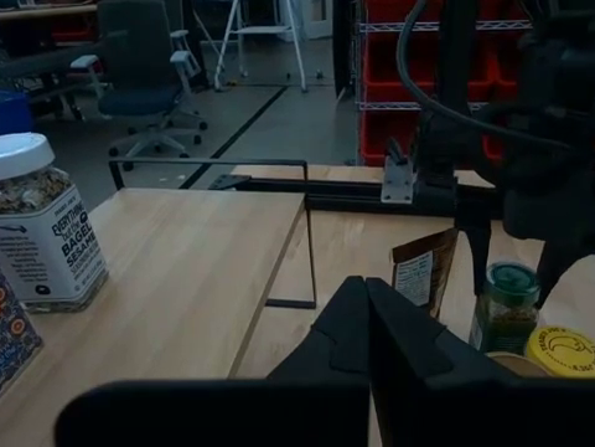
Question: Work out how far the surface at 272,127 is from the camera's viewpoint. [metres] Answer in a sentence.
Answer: From the lens, the surface at 272,127 is about 3.551 m away.

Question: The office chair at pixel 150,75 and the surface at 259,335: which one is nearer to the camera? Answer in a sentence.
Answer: From the camera's viewpoint, the closer of the office chair at pixel 150,75 and the surface at 259,335 is the surface at 259,335.

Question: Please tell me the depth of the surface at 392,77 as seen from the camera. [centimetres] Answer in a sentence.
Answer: The camera is separated from the surface at 392,77 by 184.1 cm.

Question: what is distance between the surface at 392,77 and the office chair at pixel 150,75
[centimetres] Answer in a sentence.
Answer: Measured point to point, the surface at 392,77 and the office chair at pixel 150,75 are 192.2 cm apart.

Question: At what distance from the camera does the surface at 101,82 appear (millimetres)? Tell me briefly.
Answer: The surface at 101,82 is at a depth of 3247 mm.

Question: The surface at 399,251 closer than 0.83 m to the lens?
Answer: yep

